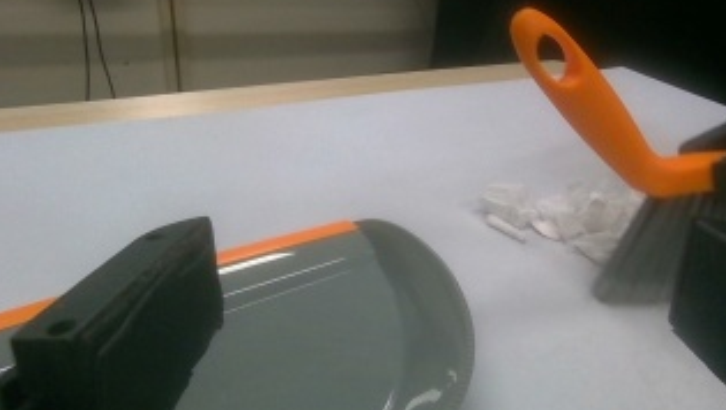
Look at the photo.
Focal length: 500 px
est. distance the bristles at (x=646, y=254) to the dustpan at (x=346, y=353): 16.7 cm
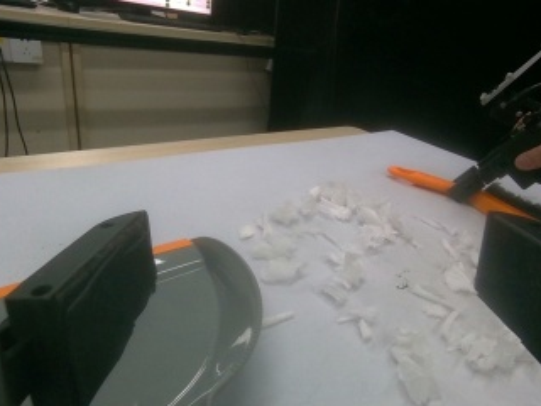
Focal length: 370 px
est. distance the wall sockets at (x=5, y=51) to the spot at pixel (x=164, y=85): 54.2 cm
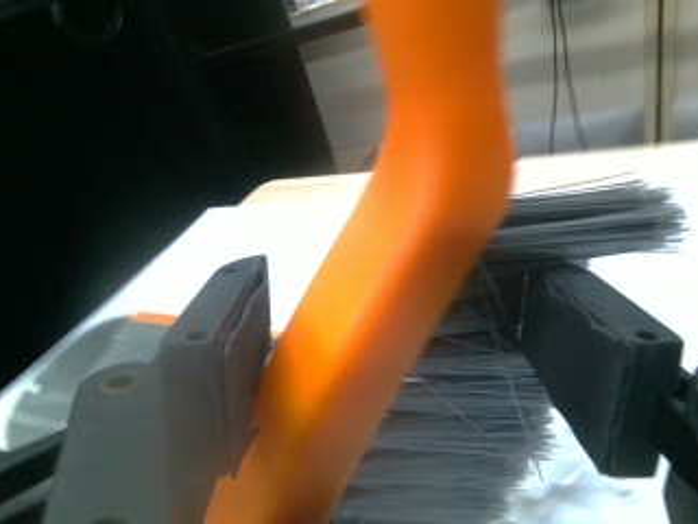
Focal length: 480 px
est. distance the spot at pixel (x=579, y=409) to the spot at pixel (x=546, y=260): 3.1 cm
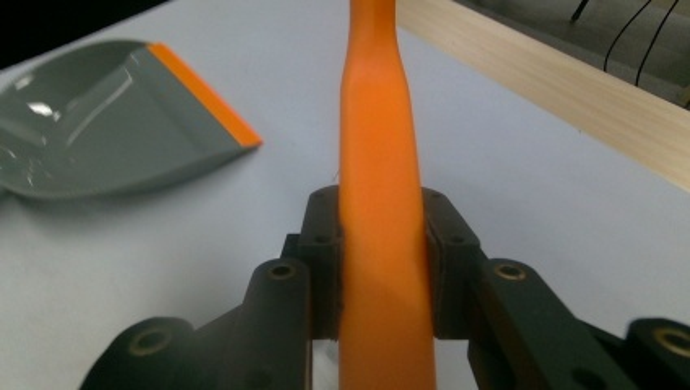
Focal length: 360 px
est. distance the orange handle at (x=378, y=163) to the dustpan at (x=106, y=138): 26.6 cm
